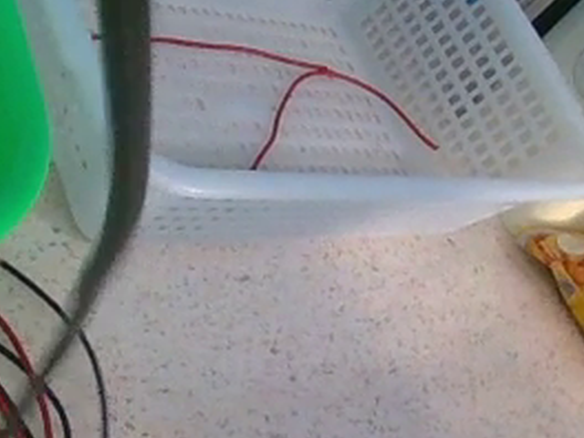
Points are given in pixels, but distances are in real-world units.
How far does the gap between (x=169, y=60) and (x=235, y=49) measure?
2.28 inches

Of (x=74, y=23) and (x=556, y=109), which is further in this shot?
(x=556, y=109)

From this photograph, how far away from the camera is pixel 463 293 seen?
1.878ft

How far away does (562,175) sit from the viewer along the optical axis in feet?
1.759

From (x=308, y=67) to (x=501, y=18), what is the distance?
0.415ft

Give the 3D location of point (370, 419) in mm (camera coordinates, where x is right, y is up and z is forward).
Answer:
(42, -108, 464)

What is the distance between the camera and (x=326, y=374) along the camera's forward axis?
1.519 ft

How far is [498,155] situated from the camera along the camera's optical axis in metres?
0.579

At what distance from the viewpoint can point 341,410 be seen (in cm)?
45.6

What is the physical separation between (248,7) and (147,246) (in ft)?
0.749

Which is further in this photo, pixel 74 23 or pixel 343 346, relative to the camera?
pixel 343 346

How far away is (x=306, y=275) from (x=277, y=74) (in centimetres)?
15.2

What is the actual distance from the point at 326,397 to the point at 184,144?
0.162 m

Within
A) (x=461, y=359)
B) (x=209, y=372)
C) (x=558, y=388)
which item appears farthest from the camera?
(x=558, y=388)

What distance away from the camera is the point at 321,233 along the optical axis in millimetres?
497

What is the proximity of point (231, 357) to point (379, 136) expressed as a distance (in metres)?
0.232

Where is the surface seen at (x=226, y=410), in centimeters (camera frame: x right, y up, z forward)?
(-3.2, -9.3, 41.3)

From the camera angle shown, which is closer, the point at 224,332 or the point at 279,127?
the point at 224,332

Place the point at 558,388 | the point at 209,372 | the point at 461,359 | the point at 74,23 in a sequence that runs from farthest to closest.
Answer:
the point at 558,388
the point at 461,359
the point at 209,372
the point at 74,23

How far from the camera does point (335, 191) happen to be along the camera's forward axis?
380 millimetres

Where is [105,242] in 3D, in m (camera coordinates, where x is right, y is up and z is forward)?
(-0.087, -0.011, 0.396)

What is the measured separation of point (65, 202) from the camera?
1.399ft

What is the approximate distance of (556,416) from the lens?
55.6 centimetres
